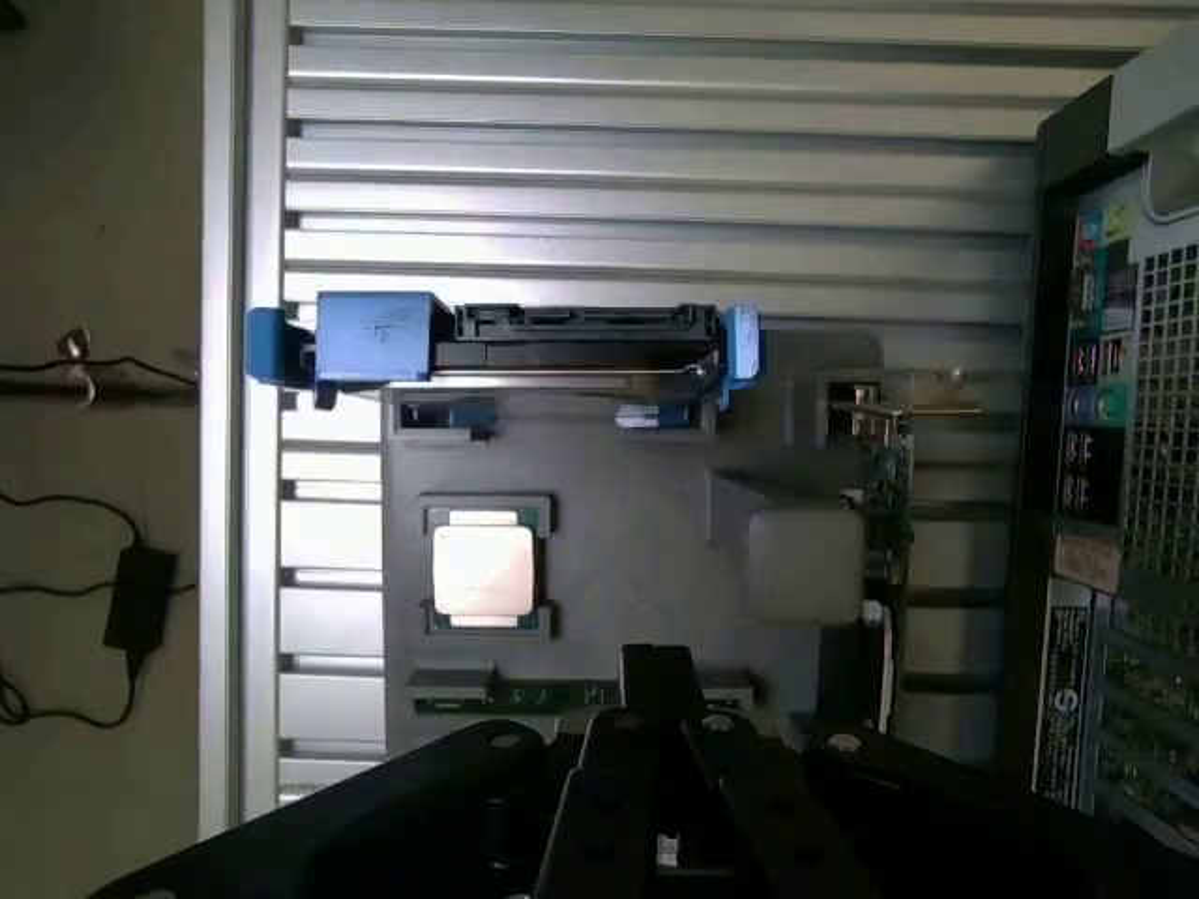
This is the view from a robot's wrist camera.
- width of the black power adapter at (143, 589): 3.7 inches.
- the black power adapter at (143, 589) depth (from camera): 46.5 inches.
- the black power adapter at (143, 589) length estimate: 8.6 inches.
